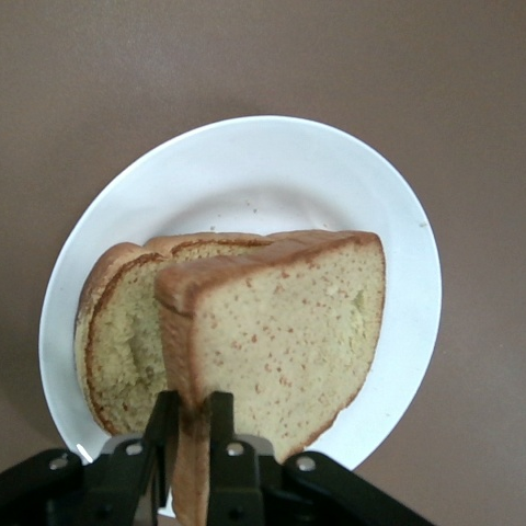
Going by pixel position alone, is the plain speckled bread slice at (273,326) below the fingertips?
No.
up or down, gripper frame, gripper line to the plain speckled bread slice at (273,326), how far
In the tool frame, the up-or-down offset from the tool line to the plain speckled bread slice at (273,326) is 3.3cm up.
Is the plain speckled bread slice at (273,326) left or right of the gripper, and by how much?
The arm's lateral step to align the jaws with the plain speckled bread slice at (273,326) is 3.1cm right.
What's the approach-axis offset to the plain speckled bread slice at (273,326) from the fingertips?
The plain speckled bread slice at (273,326) lies ahead of the gripper tips, along the gripper axis, by 1.7cm.
